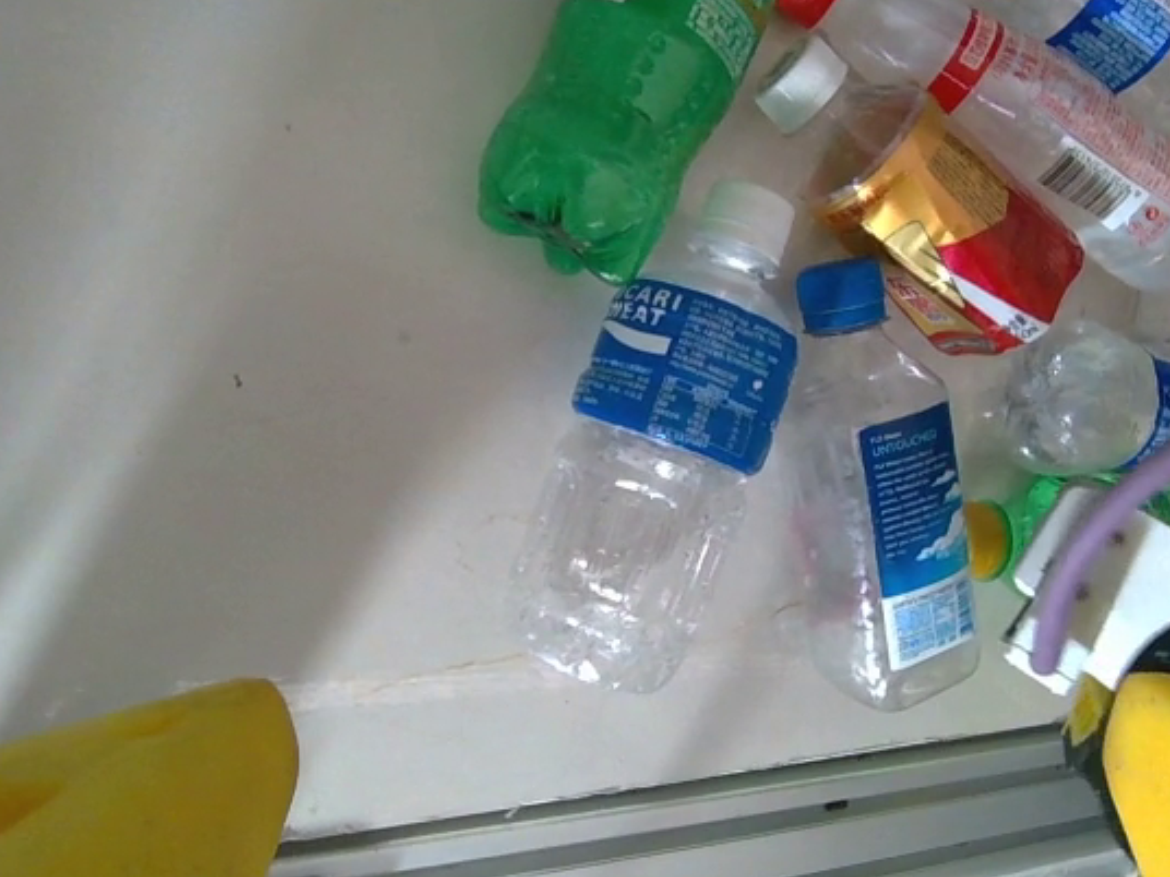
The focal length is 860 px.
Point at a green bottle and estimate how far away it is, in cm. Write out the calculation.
Pixel: (662, 20)
Endpoints: (558, 15), (728, 104)
Size in the image = √((728 - 558)² + (104 - 15)²) = 192 px
True size ≈ 5.6 cm
Depth = focal length × true size / size in the image = 860 × 5.6 / 192 = 25.1 cm
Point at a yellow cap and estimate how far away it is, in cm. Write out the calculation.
Pixel: (992, 535)
Endpoints: (986, 503), (993, 578)
Size in the image = √((993 - 986)² + (578 - 503)²) = 75 px
True size ≈ 3.0 cm
Depth = focal length × true size / size in the image = 860 × 3.0 / 75 = 34.4 cm
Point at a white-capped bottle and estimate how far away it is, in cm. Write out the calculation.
Pixel: (686, 382)
Endpoints: (572, 674), (762, 191)
Size in the image = √((762 - 572)² + (674 - 191)²) = 519 px
True size ≈ 16.1 cm
Depth = focal length × true size / size in the image = 860 × 16.1 / 519 = 26.7 cm
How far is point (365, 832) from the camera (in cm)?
28.5
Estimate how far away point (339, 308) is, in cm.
26.8
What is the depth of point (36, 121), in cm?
23.5
